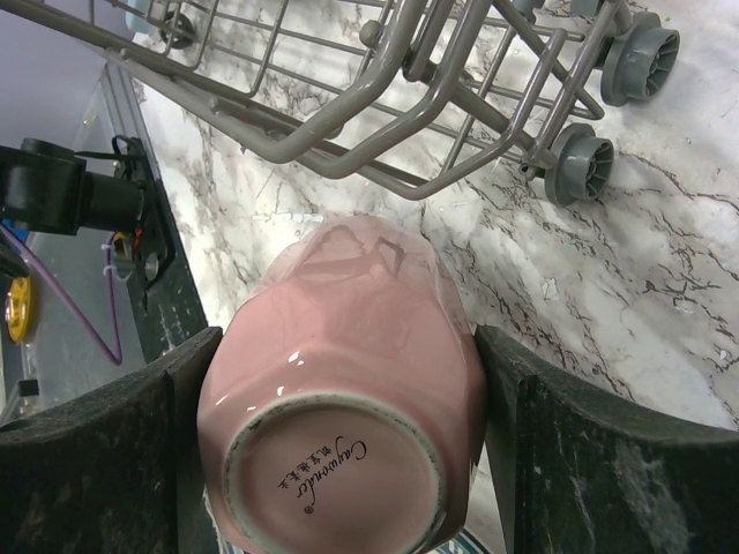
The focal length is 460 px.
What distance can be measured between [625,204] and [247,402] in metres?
0.188

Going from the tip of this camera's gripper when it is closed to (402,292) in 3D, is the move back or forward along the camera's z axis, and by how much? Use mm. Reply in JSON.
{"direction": "back", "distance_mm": 36}

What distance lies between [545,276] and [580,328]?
0.098 feet

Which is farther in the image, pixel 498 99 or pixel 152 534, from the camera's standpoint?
pixel 498 99

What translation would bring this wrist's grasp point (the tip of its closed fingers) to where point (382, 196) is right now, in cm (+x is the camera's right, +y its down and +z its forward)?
(1.4, -7.2, 14.9)

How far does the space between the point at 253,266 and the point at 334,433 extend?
31.5 cm

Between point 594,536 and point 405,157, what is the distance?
0.245m

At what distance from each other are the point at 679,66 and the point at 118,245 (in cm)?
58.6

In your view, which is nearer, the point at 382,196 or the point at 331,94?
the point at 382,196

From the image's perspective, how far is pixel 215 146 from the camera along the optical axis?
44.4 cm

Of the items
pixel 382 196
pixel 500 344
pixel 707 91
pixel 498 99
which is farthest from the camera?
pixel 382 196

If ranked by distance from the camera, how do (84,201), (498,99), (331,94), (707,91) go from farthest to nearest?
(84,201), (331,94), (498,99), (707,91)

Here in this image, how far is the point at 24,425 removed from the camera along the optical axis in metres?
0.075

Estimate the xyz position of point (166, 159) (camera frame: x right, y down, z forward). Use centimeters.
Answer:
(-23.3, -13.5, 51.3)

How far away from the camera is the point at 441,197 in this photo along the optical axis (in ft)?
0.880

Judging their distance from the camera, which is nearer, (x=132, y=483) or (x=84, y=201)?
(x=132, y=483)

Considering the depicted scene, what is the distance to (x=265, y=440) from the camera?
9.1cm

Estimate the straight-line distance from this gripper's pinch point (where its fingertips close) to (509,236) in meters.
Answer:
0.127

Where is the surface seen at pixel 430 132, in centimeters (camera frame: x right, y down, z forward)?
(3.6, -9.0, 27.7)

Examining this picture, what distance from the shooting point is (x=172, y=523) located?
0.342 ft

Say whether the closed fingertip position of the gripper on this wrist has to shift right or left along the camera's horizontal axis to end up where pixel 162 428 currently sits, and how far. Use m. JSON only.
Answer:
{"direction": "left", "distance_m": 0.039}

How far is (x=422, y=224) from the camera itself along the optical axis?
276mm

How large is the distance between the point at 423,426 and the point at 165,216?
0.488 metres

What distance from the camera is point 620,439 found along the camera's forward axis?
0.064 meters

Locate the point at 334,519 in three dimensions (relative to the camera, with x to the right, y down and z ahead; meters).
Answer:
(-0.008, 0.050, 0.094)

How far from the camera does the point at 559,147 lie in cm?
19.0

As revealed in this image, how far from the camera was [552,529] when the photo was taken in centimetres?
8.8
